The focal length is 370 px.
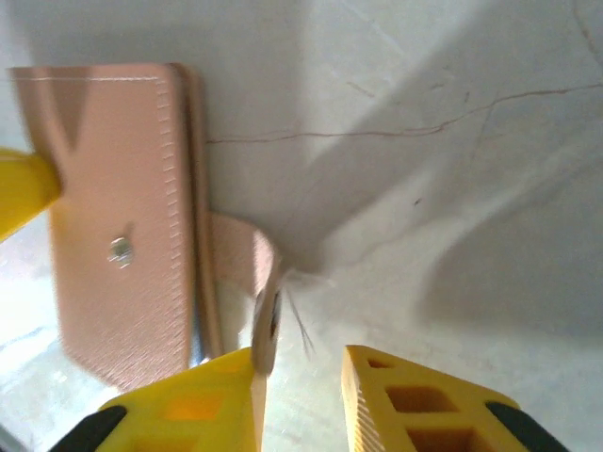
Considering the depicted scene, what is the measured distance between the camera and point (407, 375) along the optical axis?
0.07 meters

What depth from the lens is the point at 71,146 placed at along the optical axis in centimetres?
11.1

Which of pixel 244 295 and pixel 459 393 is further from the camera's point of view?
pixel 244 295

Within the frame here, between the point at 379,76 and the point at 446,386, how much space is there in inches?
2.47

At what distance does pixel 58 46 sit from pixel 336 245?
114mm

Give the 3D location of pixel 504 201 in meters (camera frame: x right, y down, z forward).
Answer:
(0.041, -0.005, 0.073)

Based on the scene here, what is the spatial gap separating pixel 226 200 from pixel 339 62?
0.05m

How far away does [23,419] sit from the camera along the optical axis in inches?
10.32

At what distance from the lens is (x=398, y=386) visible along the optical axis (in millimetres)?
70

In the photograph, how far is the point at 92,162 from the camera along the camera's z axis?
0.355ft

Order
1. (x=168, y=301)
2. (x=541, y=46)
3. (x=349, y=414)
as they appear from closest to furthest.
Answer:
(x=541, y=46) → (x=349, y=414) → (x=168, y=301)

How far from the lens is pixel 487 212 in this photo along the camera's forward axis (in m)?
0.07

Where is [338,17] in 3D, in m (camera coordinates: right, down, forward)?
(0.009, -0.044, 0.077)

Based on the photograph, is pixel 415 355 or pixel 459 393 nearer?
pixel 459 393

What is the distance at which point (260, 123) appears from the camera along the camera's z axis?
94mm

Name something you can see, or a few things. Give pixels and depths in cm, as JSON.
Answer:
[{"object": "holder", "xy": [118, 217], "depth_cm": 11.0}]

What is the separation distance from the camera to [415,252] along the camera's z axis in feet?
0.28

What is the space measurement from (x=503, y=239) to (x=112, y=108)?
3.92 inches
